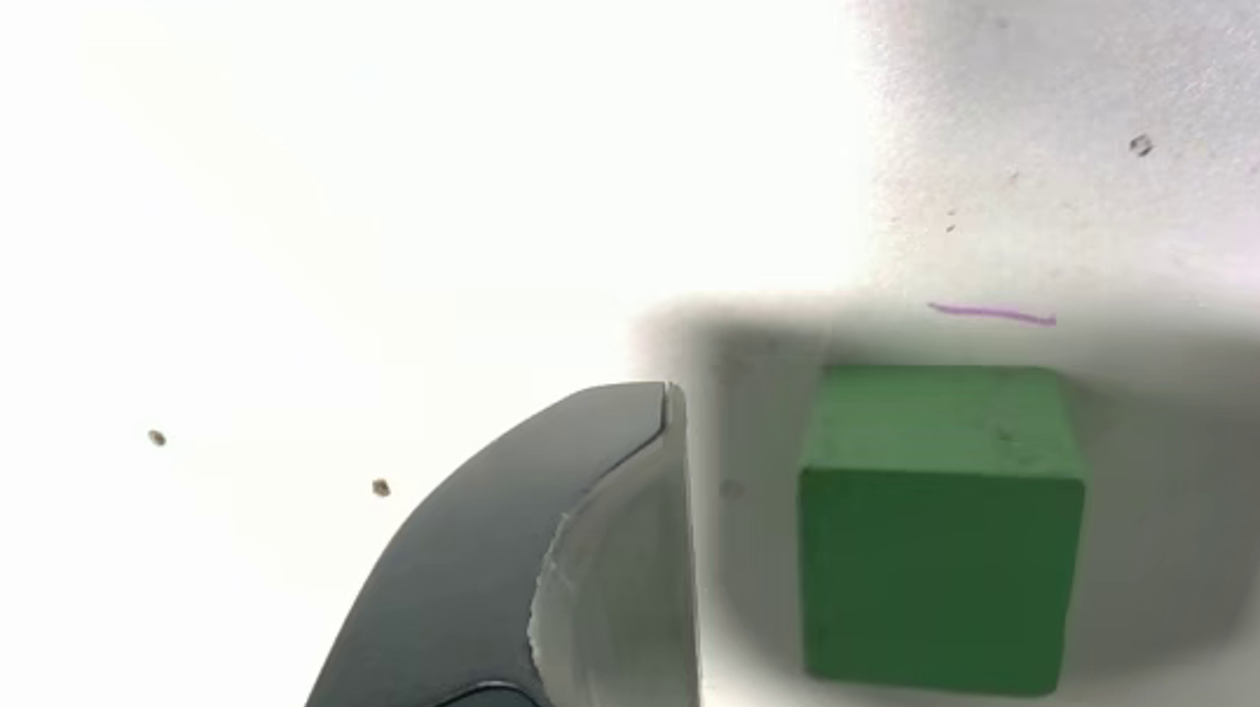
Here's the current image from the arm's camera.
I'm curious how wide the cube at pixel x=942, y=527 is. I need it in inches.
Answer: It measures about 1.6 inches.
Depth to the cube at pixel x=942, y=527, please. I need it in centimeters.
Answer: Maybe 13.7 centimeters.
